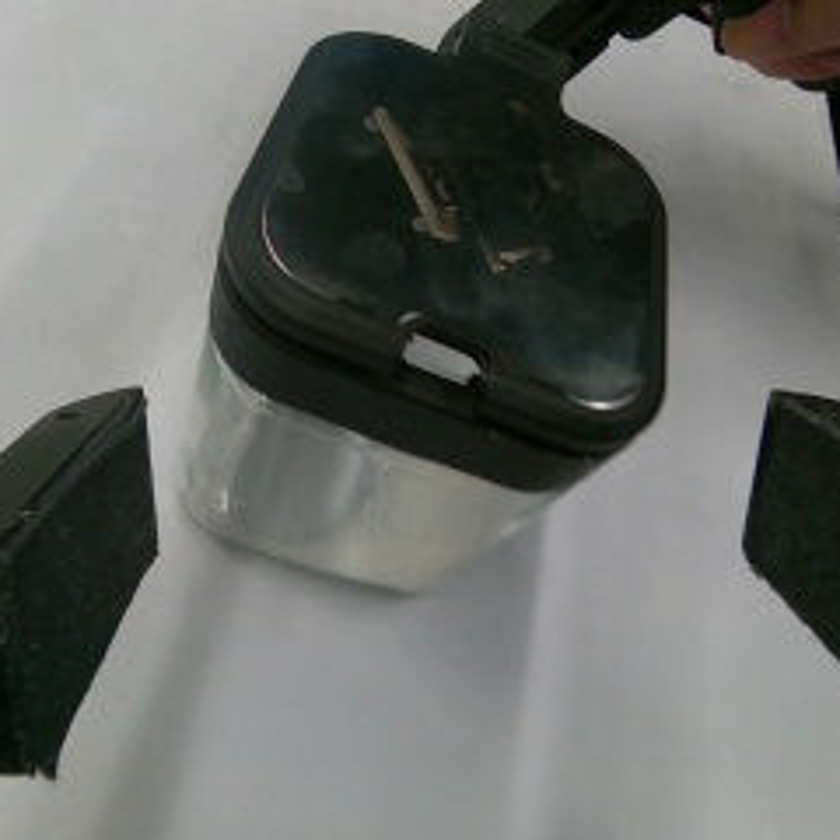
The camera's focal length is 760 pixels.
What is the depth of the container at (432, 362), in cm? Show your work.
Physical span ≈ 7.2 cm
Edge pixels: (220, 259), (658, 405)
Apparent span = √((658 − 220)² + (405 − 259)²) = 462 px
Distance = focal length × physical span ÷ apparent span = 760 × 7.2 ÷ 462 = 11.8 cm
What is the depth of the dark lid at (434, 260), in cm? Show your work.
Physical span ≈ 7.4 cm
Edge pixels: (252, 169), (662, 374)
Apparent span = √((662 − 252)² + (374 − 169)²) = 458 px
Distance = focal length × physical span ÷ apparent span = 760 × 7.4 ÷ 458 = 12.3 cm
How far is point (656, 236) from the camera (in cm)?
13.8
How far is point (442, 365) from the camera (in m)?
0.114
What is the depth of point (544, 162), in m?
0.137
